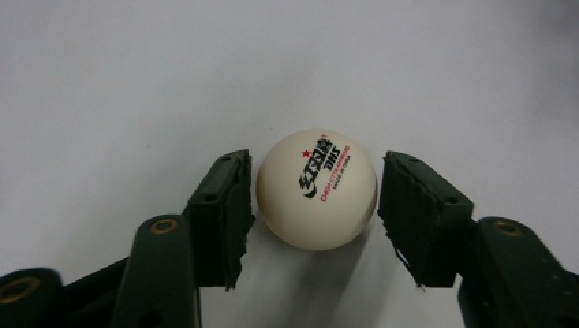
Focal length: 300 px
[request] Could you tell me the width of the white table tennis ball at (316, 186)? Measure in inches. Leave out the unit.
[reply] 1.3
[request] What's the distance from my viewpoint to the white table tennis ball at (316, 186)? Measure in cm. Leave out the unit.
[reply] 7.6
